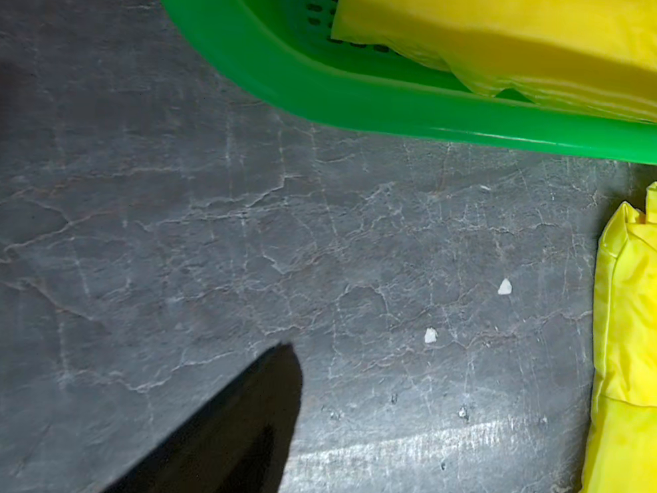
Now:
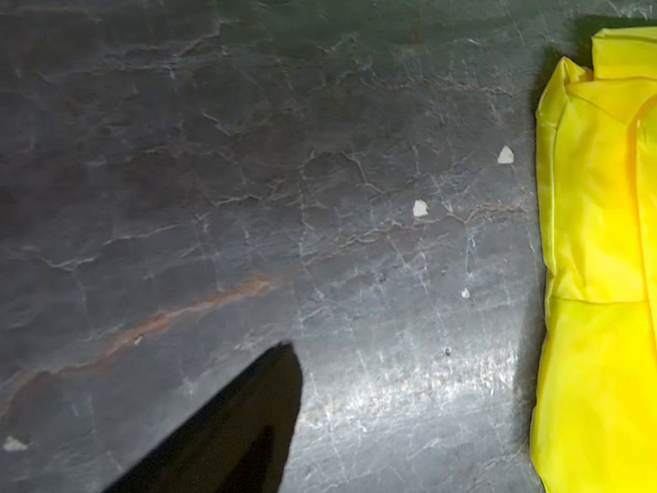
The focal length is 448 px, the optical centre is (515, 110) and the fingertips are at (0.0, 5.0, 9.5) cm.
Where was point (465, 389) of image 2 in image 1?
out of view
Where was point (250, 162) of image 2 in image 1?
[296, 296]
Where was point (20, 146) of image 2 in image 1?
[118, 285]
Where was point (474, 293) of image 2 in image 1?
[469, 413]
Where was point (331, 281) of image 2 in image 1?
[351, 401]
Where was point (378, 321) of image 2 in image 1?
[387, 438]
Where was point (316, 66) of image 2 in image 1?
[357, 212]
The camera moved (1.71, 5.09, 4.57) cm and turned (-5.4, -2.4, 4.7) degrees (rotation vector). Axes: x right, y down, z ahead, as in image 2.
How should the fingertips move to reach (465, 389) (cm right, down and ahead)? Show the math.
Same point in image 1: out of view, so can't triangulate
Estimated depth ~ 20.9 cm
Right of the camera ~ -2.3 cm
Down from the camera ~ 12.2 cm
From the fingertips = (right, down, depth) - fingertips = (-2.3, 12.2, 20.9) - (0.0, 5.0, 9.5) = (-2.3, 7.2, 11.4) cm
Between the fingers? no
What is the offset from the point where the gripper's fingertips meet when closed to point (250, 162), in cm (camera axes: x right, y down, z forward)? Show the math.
Same point in image 1: (296, 296)
Lens distortion: small, but non-square pixels can throw off triangulation
Estimated depth ~ 17.8 cm
Right of the camera ~ -10.5 cm
Down from the camera ~ 1.9 cm
From the fingertips = (right, down, depth) - fingertips = (-10.5, 1.9, 17.8) - (0.0, 5.0, 9.5) = (-10.5, -3.1, 8.3) cm
Between the fingers? no
